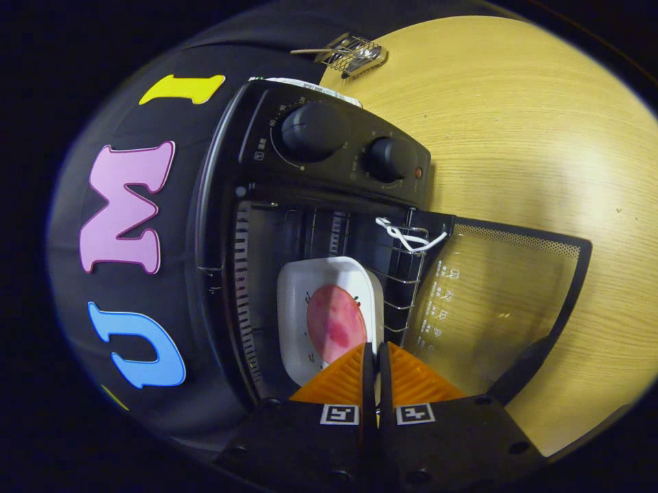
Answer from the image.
Guess how far pixel [433, 397] is from the lens. Tell me briefly. -> Close to 2.6 inches.
Guess how far pixel [469, 199] is from the lens. Tell me briefly. -> Close to 7.0 inches.
Guess how far pixel [234, 306] is from the lens. Tell me briefly. -> Close to 4.6 inches.
